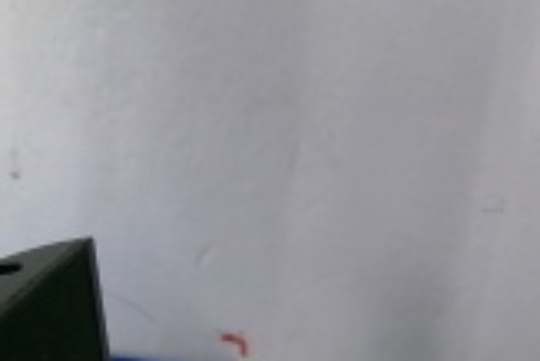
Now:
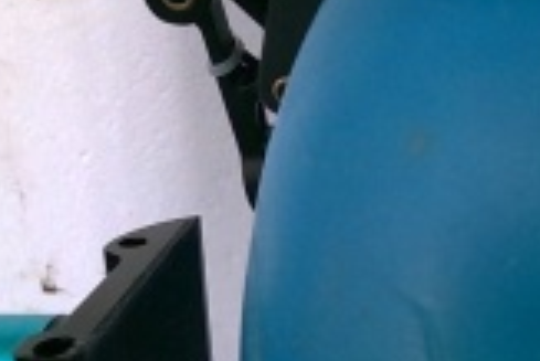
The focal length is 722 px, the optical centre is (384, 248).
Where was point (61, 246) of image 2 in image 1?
out of view
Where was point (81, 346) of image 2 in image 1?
on the gripper
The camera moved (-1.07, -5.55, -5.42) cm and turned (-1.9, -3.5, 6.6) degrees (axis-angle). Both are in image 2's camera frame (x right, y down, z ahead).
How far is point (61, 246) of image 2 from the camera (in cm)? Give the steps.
In image 1: out of view, so can't triangulate
Estimated depth ≈ 28.7 cm
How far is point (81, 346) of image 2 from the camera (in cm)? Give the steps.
In image 1: it moves with the camera, so can't triangulate
Estimated depth ≈ 7.7 cm
